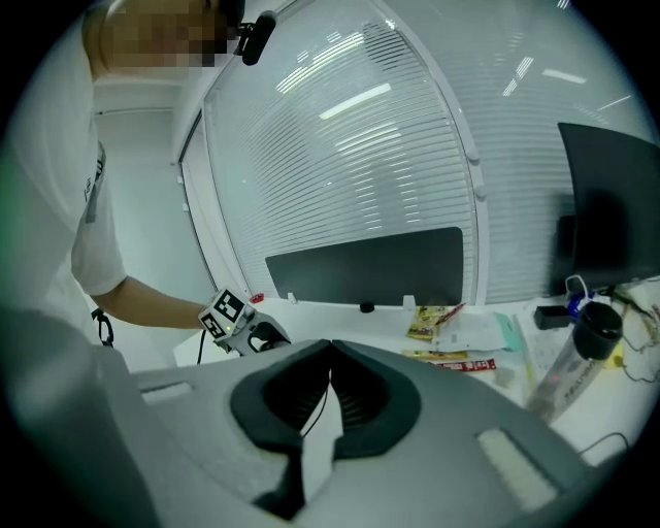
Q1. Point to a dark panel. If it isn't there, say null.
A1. (365, 265)

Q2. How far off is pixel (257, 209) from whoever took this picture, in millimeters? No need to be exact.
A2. The distance from the camera to pixel (257, 209) is 727 mm.

